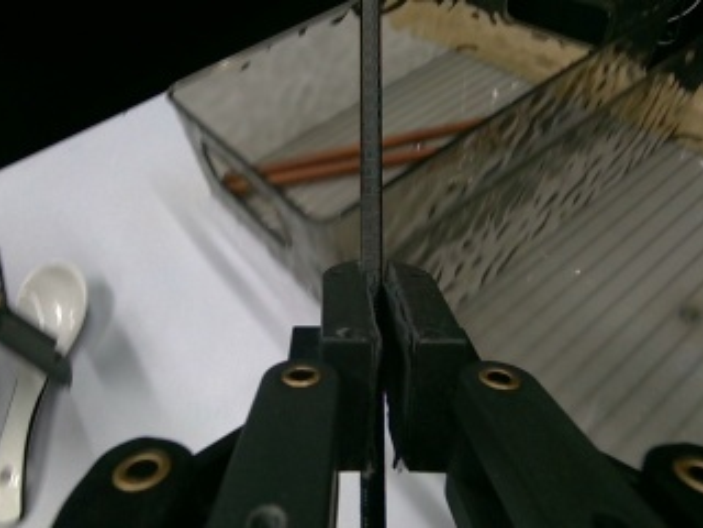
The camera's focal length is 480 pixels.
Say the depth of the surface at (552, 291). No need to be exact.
25 centimetres
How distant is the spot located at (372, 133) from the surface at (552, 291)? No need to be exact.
18 centimetres
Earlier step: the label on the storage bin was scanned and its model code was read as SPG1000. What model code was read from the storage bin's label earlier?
SPG1000
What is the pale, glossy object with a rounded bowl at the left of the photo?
It is a white spoon.
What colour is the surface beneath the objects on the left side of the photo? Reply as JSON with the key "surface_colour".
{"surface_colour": "white"}
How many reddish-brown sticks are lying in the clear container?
There are two reddish-brown sticks in the container.
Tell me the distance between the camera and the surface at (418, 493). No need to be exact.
19 centimetres
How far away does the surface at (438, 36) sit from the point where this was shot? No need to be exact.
39 centimetres
